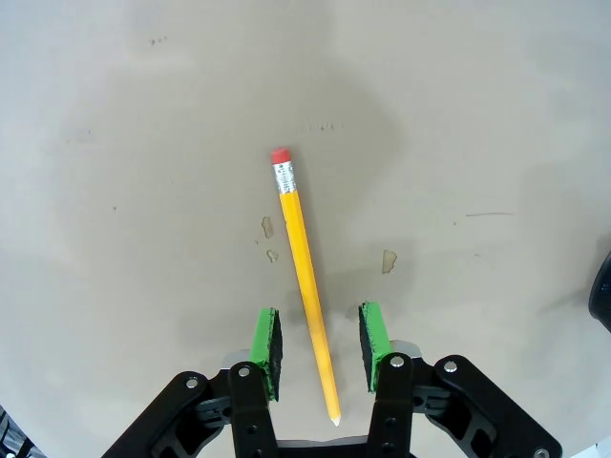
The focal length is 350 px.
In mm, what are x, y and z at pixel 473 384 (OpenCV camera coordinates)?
(51, 46, 89)

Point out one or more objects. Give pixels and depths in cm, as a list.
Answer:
- yellow-orange pencil [298,239]: 14.7 cm

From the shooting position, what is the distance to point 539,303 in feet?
0.59

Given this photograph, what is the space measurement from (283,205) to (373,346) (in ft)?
0.22

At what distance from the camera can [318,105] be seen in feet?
0.43

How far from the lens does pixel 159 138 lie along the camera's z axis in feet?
0.43

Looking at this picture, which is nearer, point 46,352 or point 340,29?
point 340,29

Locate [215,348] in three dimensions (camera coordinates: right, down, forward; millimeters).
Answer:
(-50, 64, 180)

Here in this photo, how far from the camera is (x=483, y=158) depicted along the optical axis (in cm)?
14.1

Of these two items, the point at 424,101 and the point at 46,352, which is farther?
the point at 46,352

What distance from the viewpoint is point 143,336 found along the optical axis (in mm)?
176

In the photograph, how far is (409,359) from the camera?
10.4 centimetres

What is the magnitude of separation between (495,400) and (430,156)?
0.330ft

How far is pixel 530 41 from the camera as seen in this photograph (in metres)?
0.12

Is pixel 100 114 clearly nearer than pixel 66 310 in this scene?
Yes

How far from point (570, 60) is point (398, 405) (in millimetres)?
174

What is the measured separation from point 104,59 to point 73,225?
0.08m

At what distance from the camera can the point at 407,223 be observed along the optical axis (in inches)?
6.02
